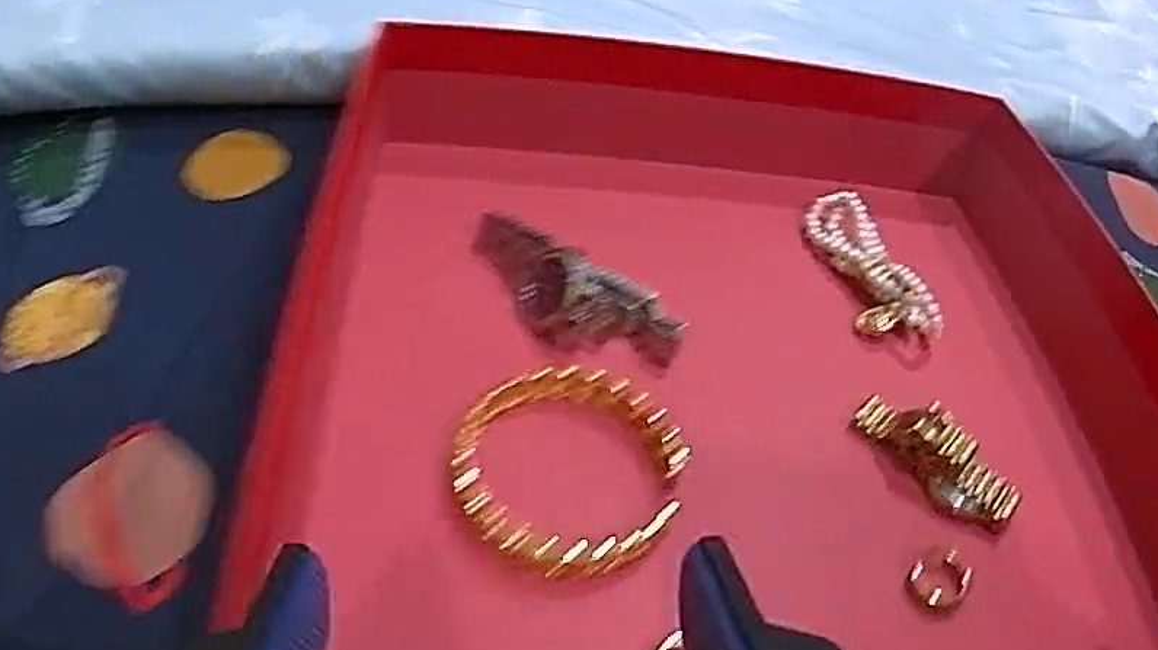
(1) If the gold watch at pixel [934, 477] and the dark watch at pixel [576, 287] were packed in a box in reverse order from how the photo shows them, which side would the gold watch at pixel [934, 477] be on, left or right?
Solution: Left.
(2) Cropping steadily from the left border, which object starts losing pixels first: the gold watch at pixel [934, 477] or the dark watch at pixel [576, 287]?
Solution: The dark watch.
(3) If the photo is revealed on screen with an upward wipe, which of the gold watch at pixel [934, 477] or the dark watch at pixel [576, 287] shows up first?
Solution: The gold watch.
